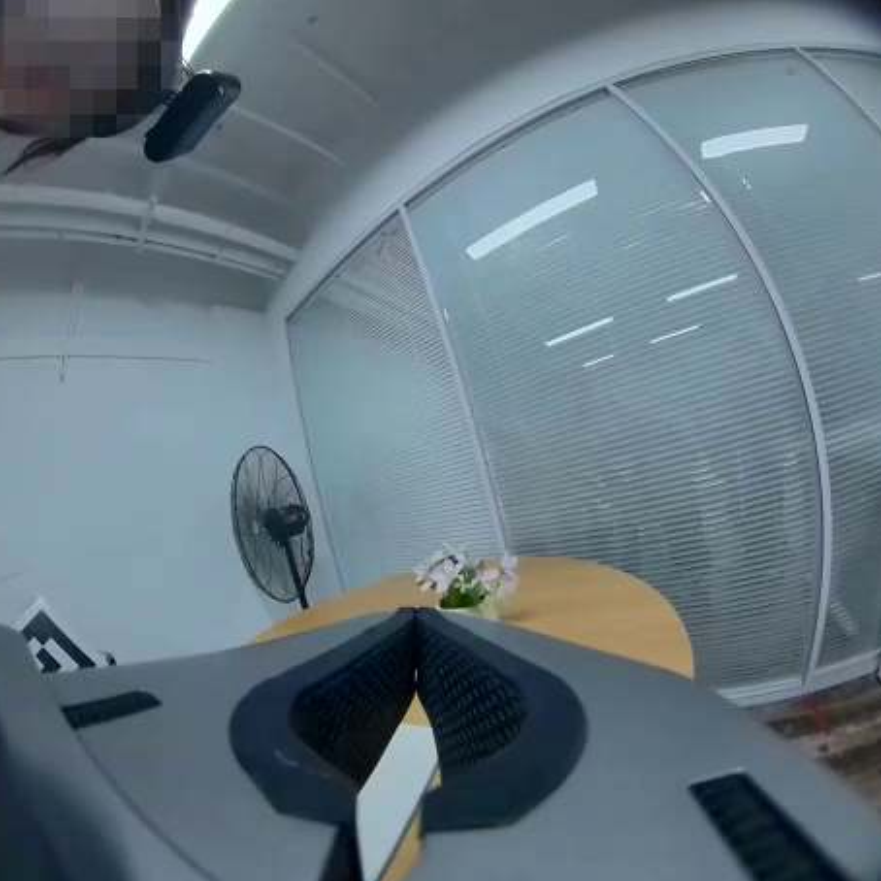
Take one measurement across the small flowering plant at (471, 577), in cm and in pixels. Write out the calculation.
True size ≈ 19.5 cm
Edge pixels: (416, 577), (517, 577)
Size in pixels = 517 - 416 = 101 px
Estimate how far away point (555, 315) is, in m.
0.854
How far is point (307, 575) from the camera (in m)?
1.353
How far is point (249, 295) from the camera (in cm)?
185.8
